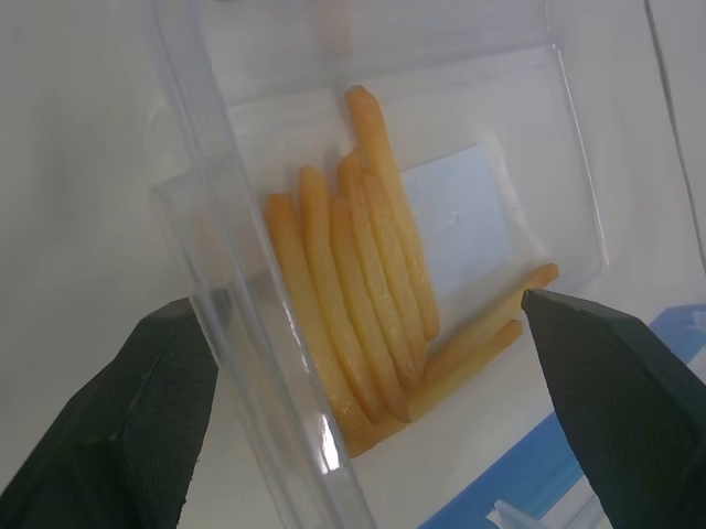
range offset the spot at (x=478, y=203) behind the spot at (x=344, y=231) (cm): 5.1
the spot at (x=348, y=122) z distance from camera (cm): 14.8
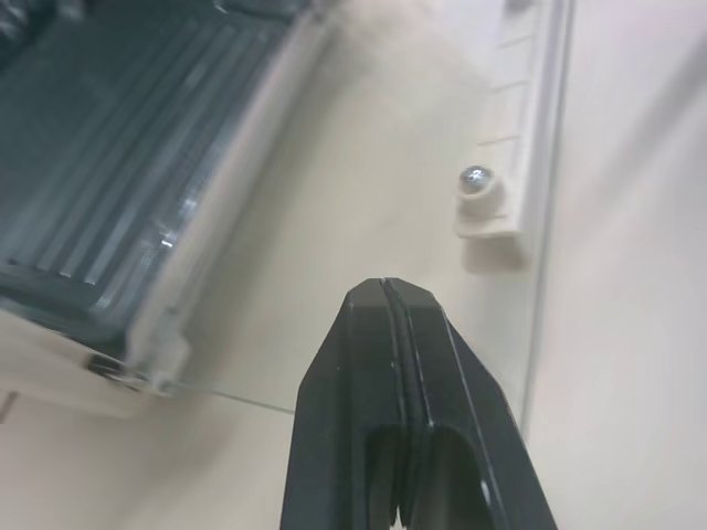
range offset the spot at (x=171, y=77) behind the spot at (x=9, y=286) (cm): 5.1
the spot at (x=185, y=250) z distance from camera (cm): 19.6
